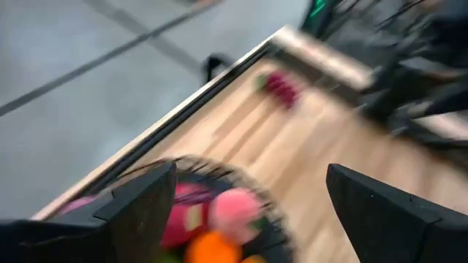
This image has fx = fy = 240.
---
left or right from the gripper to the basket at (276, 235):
right
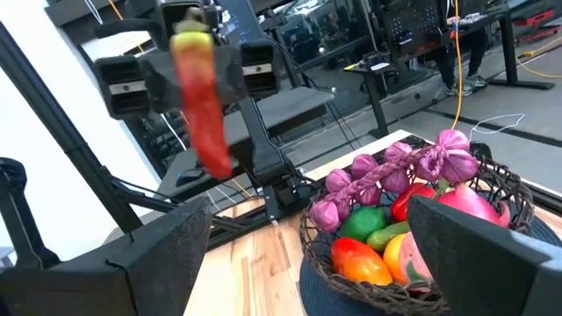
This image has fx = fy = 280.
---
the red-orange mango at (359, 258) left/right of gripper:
right
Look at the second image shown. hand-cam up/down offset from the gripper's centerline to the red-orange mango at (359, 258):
down: 21.1 centimeters
